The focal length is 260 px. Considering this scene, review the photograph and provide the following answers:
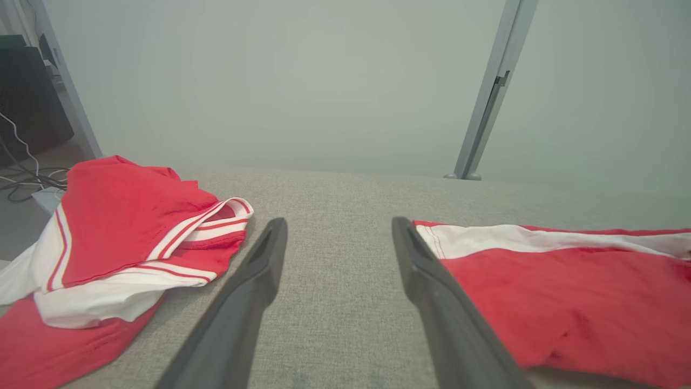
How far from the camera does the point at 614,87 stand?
0.607 meters

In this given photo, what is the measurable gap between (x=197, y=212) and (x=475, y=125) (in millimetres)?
665

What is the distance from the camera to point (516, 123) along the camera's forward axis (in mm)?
670

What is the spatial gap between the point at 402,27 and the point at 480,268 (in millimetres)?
545

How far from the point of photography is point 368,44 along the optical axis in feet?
1.868

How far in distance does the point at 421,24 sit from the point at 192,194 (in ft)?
1.841

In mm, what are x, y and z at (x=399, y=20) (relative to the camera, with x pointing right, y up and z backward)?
(114, 391, -544)

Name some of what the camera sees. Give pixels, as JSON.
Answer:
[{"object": "garment", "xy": [566, 292]}]

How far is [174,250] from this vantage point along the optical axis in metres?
0.239

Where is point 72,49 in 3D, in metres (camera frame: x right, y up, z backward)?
(-0.626, 0.362, -0.563)

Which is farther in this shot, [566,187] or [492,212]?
[566,187]

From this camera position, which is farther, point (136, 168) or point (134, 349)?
point (136, 168)

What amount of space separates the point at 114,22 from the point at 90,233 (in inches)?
23.31

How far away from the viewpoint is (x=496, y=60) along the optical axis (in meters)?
0.588

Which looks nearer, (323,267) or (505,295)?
(505,295)

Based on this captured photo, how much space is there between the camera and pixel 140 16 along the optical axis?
0.533m

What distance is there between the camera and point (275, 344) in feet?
0.602

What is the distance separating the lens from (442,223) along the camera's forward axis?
12.01 inches
